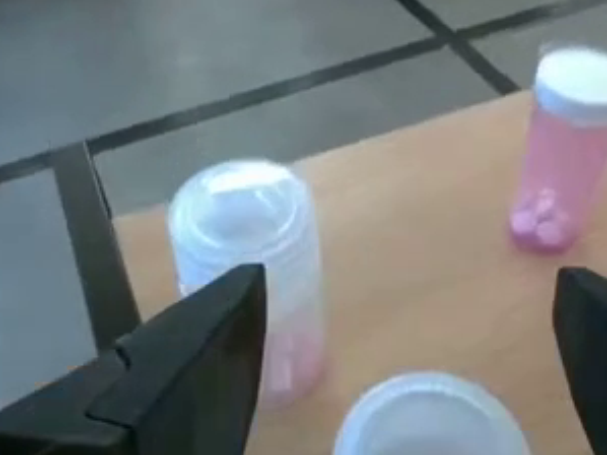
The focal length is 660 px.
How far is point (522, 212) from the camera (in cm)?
21.0
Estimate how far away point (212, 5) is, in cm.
221.1
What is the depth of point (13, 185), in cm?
159.7
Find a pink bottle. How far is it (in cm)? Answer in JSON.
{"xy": [587, 84], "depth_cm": 18.0}
